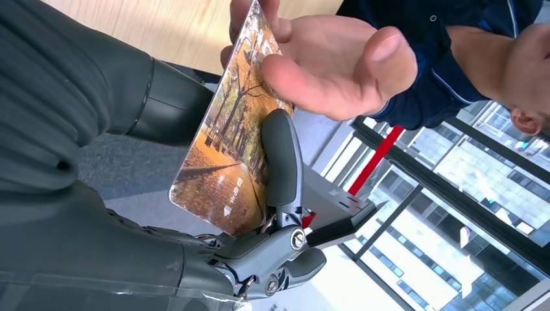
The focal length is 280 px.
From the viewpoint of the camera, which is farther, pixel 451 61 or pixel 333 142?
pixel 333 142

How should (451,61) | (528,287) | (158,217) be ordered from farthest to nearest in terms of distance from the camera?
(528,287), (158,217), (451,61)

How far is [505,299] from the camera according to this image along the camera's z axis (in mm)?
2713

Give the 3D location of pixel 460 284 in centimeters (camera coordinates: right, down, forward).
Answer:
(196.3, 132.3, 290.9)

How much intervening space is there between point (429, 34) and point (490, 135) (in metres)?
2.742

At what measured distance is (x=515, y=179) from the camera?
2622 mm

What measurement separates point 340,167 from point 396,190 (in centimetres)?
77.8

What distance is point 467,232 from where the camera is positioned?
2.873 meters

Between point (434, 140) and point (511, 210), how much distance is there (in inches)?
37.15

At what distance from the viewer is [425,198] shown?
307.3 cm

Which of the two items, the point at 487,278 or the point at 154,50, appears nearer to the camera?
the point at 154,50

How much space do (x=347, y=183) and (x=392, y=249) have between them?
97.2 cm

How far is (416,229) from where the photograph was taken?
3127mm

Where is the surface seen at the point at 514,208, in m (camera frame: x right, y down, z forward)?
(2.275, 0.466, 2.623)

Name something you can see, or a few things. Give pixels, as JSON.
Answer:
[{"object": "card", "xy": [234, 149]}]

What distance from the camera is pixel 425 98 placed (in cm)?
57.8

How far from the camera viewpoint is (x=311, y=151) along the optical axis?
10.505ft

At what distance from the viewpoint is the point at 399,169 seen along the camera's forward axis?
125.63 inches
